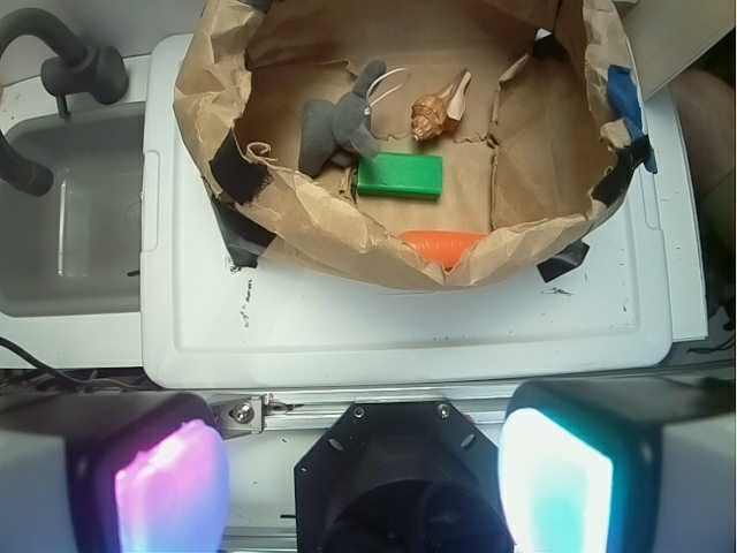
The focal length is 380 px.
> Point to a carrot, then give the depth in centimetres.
(443, 244), 26.8 cm
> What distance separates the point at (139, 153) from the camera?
31.3 cm, roughly.
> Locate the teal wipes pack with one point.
I don't see the teal wipes pack anywhere in the frame.
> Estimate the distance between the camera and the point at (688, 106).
Around 31.9 cm.
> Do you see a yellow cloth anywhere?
No.
